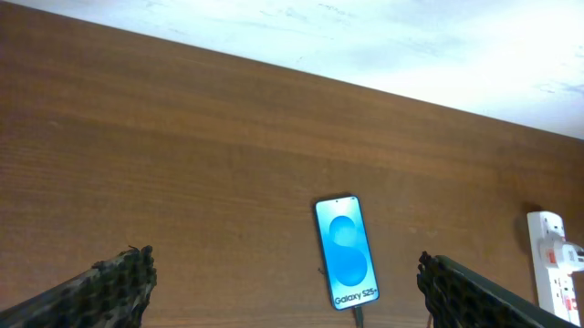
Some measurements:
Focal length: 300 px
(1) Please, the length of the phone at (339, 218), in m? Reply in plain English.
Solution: In the real world, the longest dimension of the phone at (339, 218) is about 0.156 meters.
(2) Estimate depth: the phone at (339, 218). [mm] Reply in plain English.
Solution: The z-distance from the camera to the phone at (339, 218) is 455 millimeters.
